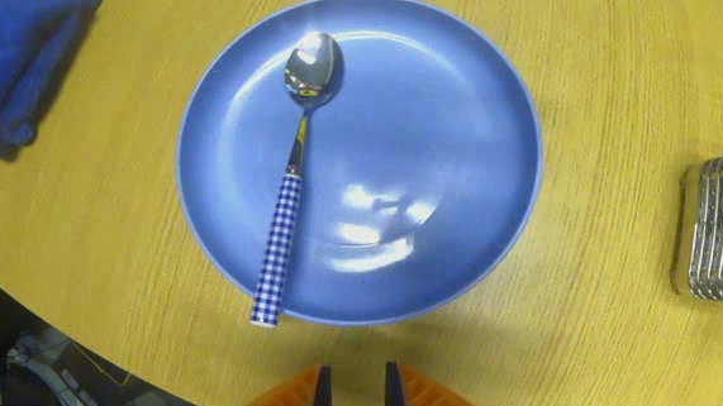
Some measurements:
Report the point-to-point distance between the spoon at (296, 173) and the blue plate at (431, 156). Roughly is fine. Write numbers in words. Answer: eight centimetres
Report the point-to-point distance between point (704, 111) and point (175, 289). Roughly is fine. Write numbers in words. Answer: forty-one centimetres
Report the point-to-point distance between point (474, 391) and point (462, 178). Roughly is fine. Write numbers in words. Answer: fifteen centimetres
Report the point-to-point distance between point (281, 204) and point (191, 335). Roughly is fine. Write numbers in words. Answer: twelve centimetres
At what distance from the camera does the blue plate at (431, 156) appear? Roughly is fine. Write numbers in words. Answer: twenty-four centimetres
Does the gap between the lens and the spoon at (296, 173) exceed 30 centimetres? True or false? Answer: false
